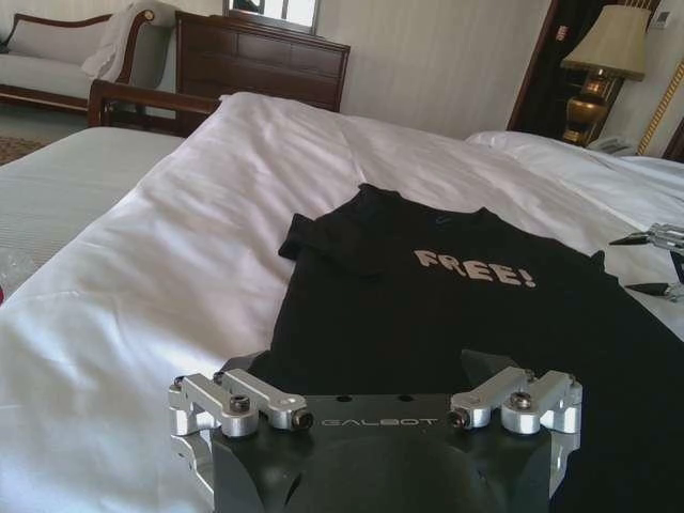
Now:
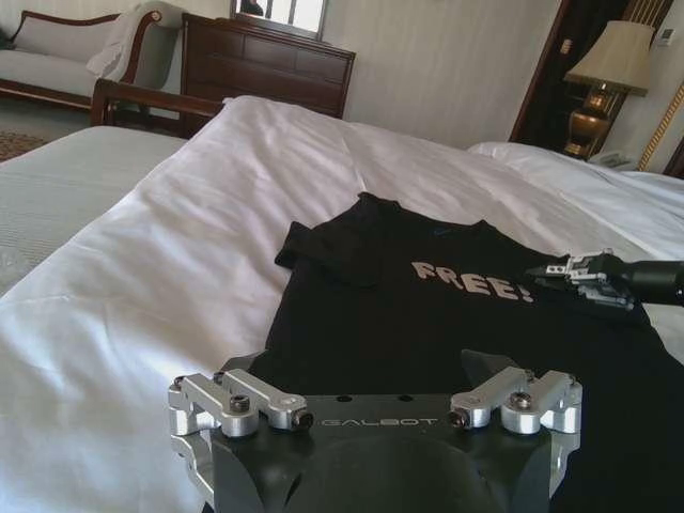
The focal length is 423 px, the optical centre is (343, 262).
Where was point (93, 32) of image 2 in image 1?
[86, 33]
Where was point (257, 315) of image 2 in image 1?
[263, 306]
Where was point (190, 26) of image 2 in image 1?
[184, 24]
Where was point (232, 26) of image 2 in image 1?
[225, 23]
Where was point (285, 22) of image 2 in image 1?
[279, 18]
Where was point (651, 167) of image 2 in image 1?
[650, 151]
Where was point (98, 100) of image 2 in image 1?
[95, 102]
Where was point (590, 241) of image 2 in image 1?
[591, 225]
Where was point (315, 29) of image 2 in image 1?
[309, 23]
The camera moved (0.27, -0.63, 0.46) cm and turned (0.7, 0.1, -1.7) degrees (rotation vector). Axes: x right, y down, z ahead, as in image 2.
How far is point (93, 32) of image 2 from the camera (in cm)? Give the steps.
Same point in image 1: (86, 33)
Lens distortion: small
Corrected for the turn = (86, 33) rotated by (-0.7, -0.1, 1.7) degrees = (93, 32)
Parallax in x = 93 - 93 = 0 px, too small to triangulate
Estimated depth ~ 299.8 cm
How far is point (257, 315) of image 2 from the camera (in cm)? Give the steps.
Same point in image 1: (263, 306)
Lens distortion: small
Corrected for the turn = (263, 306) rotated by (-0.7, -0.1, 1.7) degrees = (261, 309)
Parallax in y = 309 - 315 = -6 px, too small to triangulate
Estimated depth ~ 39.6 cm
